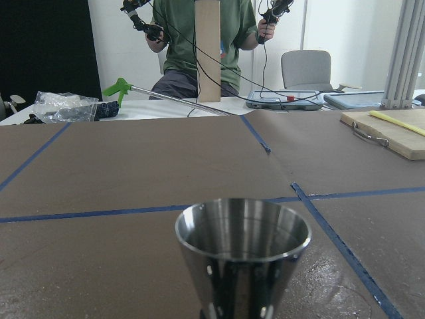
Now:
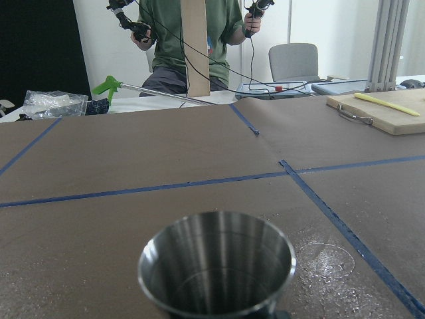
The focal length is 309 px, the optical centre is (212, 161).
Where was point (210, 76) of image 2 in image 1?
[221, 81]
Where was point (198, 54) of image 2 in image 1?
[210, 60]
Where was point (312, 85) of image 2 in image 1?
[324, 95]
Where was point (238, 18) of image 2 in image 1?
[252, 24]
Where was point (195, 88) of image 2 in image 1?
[206, 93]
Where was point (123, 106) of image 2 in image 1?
[133, 109]
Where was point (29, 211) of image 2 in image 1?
[33, 228]
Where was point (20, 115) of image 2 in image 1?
[30, 115]
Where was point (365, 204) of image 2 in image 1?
[381, 240]
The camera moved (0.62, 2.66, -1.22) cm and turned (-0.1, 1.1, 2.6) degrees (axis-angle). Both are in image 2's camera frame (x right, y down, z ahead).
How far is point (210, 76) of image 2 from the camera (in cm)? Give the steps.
Match in image 1: (221, 81)
Lens distortion: small
With the camera's turn undone = (221, 81) rotated by (0.1, -1.1, -2.6) degrees = (211, 80)
Parallax in y = 80 - 76 = 4 px, too small to triangulate
Depth by eye ≈ 162.5 cm
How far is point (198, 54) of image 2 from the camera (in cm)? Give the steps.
Match in image 1: (210, 60)
Lens distortion: small
With the camera's turn undone = (210, 60) rotated by (0.1, -1.1, -2.6) degrees = (199, 60)
Parallax in y = 60 - 54 = 6 px, too small to triangulate
Depth by eye ≈ 128.1 cm
